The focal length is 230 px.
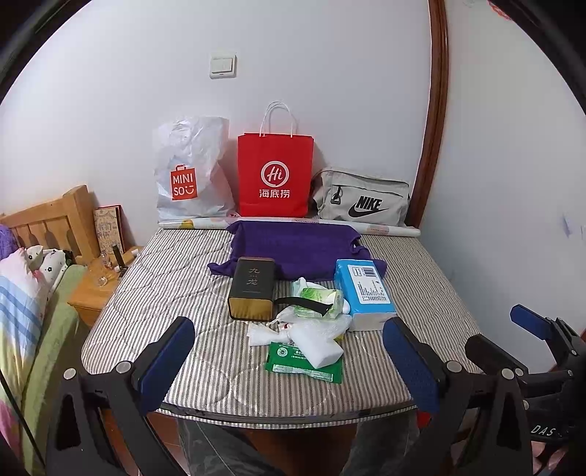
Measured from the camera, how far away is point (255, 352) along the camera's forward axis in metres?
0.35

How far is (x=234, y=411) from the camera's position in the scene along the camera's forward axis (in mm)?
263

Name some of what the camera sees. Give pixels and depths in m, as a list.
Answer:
- white Miniso bag (190,172): 0.570 m
- green wipes pouch (304,363): 0.337 m
- black strap (300,302): 0.393 m
- red paper bag (275,176): 0.661 m
- striped mattress (183,278): 0.481 m
- grey Nike bag (363,198): 0.694 m

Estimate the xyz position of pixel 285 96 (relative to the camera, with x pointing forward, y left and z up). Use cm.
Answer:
(61.5, 1.2, 52.3)

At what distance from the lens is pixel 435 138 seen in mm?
668

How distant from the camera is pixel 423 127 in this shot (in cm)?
68.7

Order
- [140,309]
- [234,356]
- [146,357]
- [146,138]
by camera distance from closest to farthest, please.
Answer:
[146,357] → [234,356] → [140,309] → [146,138]

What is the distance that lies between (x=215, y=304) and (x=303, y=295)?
0.18 metres

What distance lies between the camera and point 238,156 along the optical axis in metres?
0.62

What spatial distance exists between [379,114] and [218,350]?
0.87m

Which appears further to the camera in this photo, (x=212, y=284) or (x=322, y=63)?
(x=322, y=63)

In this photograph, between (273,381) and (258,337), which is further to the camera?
(258,337)

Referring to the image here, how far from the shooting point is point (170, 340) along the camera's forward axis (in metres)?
0.08

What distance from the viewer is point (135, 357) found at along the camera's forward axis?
0.979ft

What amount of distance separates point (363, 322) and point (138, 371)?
1.253 ft

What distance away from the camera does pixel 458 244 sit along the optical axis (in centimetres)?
64.1

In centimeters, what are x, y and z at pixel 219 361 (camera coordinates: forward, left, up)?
(32.8, 11.5, -17.8)

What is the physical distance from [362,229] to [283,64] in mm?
618
